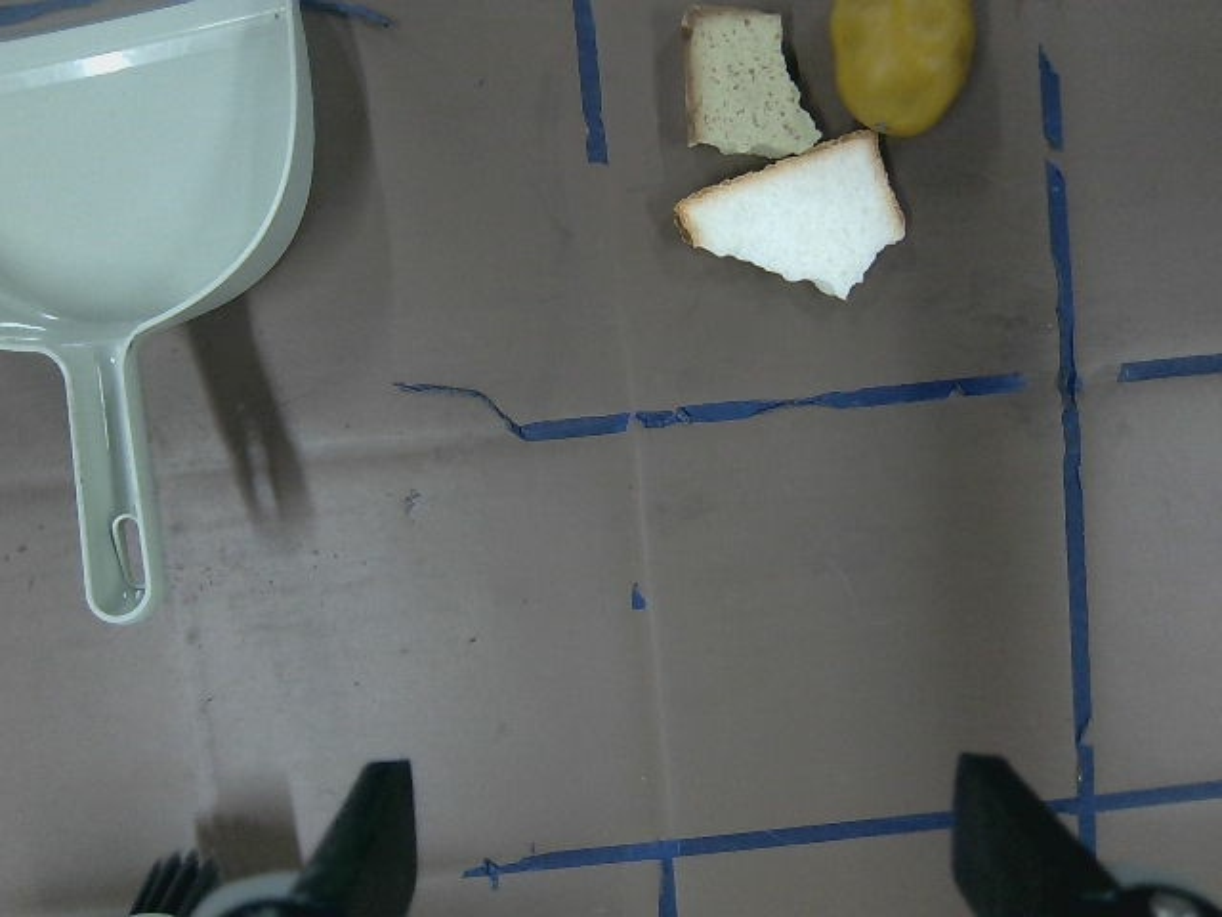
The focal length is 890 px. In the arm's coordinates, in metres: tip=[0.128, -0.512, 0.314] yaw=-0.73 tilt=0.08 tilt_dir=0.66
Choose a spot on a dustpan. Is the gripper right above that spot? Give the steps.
Dustpan: pixel (159, 128)
Going straight down, the gripper lands at: (630, 549)
Gap right in the image ≈ -0.236 m
Gap up in the image ≈ 0.223 m
Image right, in the arm's axes = (cos(yaw), sin(yaw)) = (cos(-0.73), sin(-0.73)) = (0.745, -0.667)
Image up, in the arm's axes = (-sin(yaw), cos(yaw)) = (0.667, 0.745)
Move = gap right · image right + gap up · image up = -0.236 · (0.745, -0.667) + 0.223 · (0.667, 0.745) = (-0.027, 0.324) m
Target = tip + move = (0.128, -0.512) + (-0.027, 0.324) = (0.101, -0.188) m
Distance to move = √((-0.027)² + 0.324²) = 0.325 m
Lined up (within 0.02 m)? 0.325 ≥ 0.02, so no
